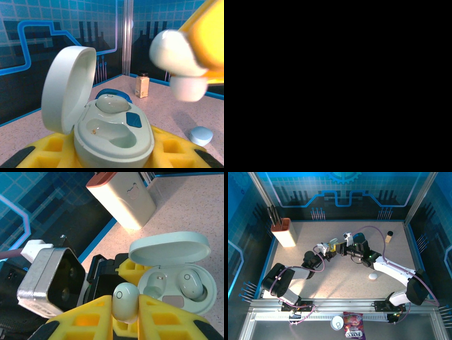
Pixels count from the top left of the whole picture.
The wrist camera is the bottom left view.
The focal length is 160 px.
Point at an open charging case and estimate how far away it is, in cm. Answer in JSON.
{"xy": [177, 286], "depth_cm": 12.0}
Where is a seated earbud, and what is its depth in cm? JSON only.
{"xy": [190, 283], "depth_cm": 11.1}
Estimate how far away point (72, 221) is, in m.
0.637
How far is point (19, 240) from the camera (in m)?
0.551
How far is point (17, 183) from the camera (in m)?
0.502
